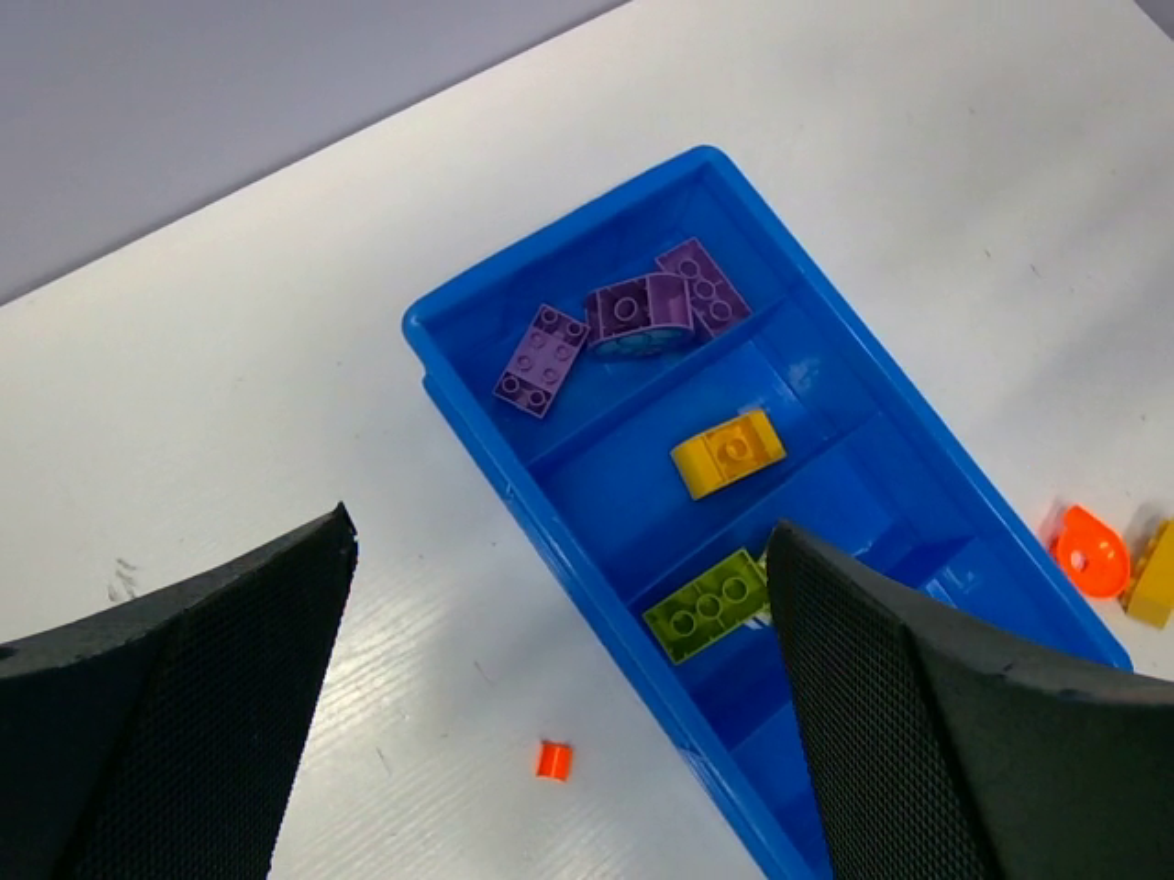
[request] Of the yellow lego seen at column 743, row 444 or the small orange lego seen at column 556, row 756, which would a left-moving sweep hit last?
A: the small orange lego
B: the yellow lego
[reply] A
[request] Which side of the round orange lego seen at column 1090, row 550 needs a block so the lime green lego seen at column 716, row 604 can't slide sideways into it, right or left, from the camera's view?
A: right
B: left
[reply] B
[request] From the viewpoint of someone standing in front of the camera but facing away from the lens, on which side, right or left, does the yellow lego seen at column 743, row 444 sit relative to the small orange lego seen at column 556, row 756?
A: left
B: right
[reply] B
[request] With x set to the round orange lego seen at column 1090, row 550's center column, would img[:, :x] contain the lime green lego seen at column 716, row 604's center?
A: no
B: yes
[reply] B
